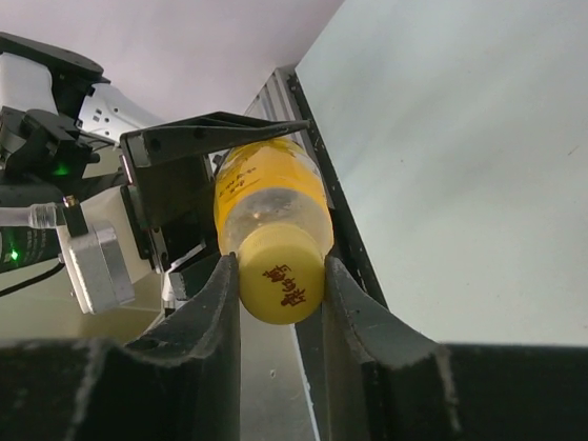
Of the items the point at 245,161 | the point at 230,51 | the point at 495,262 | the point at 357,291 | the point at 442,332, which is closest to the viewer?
the point at 357,291

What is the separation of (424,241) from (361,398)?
413 millimetres

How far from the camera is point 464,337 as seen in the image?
0.390 meters

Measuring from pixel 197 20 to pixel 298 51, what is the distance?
0.657 feet

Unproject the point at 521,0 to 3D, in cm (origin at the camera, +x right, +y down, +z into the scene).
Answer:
(23.7, -22.9, 42.2)

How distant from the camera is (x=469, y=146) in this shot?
43.2 cm

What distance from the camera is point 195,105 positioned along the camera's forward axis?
853 mm

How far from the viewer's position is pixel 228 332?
0.082 metres

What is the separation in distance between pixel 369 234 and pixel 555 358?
0.493 m

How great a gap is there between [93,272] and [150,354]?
174mm

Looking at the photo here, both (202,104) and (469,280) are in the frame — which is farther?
(202,104)

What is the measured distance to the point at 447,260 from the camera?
42.3 cm

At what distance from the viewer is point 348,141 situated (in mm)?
596

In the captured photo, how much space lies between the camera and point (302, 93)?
0.730 meters

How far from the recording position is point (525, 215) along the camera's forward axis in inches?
14.57

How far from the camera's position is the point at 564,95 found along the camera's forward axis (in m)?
0.366

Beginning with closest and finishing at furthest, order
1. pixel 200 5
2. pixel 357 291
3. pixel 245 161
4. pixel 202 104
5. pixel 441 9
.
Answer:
pixel 357 291, pixel 245 161, pixel 441 9, pixel 200 5, pixel 202 104

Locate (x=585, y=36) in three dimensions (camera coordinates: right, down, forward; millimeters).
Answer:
(261, -165, 364)

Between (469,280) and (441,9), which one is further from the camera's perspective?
(441,9)

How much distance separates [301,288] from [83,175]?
28.2 centimetres

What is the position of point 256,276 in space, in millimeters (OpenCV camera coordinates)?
(-12, 18, 130)

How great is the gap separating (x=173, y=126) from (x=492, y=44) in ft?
1.197

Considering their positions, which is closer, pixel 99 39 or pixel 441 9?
pixel 441 9
